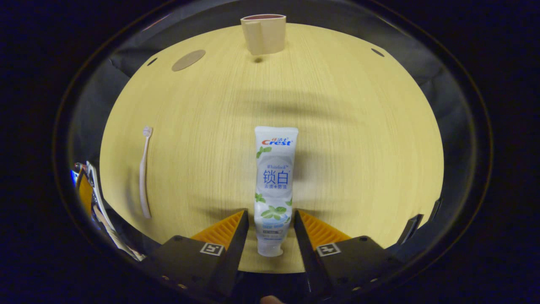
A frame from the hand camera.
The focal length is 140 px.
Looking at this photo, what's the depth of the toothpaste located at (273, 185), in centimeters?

10.6 centimeters from the camera.

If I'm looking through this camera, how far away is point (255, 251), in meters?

0.129 meters or so.

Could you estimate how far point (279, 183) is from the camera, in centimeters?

Roughly 10.6 centimeters.

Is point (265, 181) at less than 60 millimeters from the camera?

No

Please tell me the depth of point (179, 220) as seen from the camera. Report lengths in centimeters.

Depth: 13.5 centimeters.

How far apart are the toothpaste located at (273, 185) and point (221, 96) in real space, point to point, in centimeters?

It's about 13.9 centimeters.

